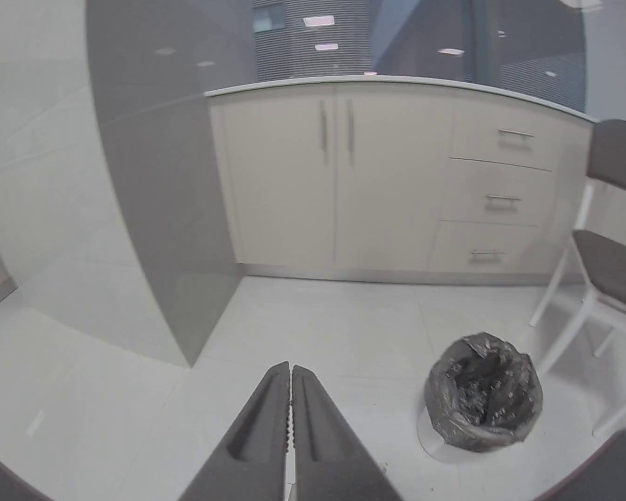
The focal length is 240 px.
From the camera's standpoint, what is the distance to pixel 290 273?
3.570 feet

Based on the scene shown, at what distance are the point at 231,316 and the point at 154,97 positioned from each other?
77.7cm

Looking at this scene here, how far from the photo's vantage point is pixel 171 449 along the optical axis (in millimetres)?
446

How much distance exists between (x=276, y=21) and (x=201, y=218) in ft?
3.665

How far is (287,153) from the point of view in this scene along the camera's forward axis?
759mm

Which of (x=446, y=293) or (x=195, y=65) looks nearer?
(x=195, y=65)

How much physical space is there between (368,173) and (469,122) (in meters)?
0.369

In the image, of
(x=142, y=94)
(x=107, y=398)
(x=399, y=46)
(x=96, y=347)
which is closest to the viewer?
(x=142, y=94)

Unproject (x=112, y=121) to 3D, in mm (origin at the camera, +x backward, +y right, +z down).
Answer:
(-337, -386, -252)

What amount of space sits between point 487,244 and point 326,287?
68.2 centimetres

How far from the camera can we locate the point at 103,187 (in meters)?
0.369

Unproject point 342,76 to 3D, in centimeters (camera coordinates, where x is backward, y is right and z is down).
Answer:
(-61.8, 9.8, -51.1)

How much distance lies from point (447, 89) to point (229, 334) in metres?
1.083

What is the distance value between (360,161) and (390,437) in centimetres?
79.5

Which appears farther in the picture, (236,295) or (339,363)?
(236,295)

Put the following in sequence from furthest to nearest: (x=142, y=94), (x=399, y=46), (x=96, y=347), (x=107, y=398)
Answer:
(x=399, y=46) > (x=96, y=347) > (x=107, y=398) > (x=142, y=94)

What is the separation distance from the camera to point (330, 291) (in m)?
1.026

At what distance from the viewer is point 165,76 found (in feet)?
1.492

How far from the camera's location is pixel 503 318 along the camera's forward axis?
82.6 centimetres

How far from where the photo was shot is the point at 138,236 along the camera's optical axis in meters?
0.451

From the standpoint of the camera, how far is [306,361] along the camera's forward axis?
2.400 ft

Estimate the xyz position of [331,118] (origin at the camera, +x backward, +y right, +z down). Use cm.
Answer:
(-68.9, 6.5, -40.7)

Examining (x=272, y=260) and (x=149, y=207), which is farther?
(x=272, y=260)
